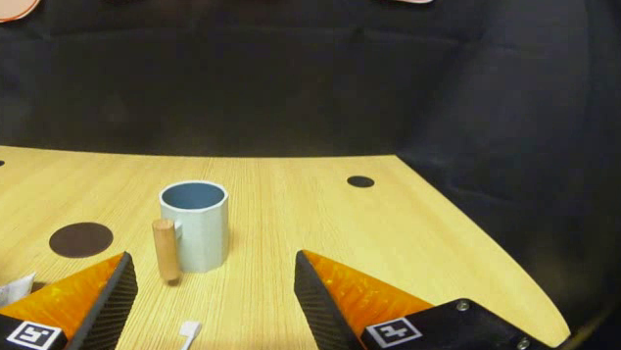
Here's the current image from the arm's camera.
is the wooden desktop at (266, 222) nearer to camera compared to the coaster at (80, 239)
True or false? False.
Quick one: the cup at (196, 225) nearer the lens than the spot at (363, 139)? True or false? True.
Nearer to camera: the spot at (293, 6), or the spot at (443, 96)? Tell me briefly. the spot at (293, 6)
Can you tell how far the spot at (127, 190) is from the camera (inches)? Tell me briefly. 19.7 in or so.
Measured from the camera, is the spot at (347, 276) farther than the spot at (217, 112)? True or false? False.
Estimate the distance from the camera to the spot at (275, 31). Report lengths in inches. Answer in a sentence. It's 20.7 in away.
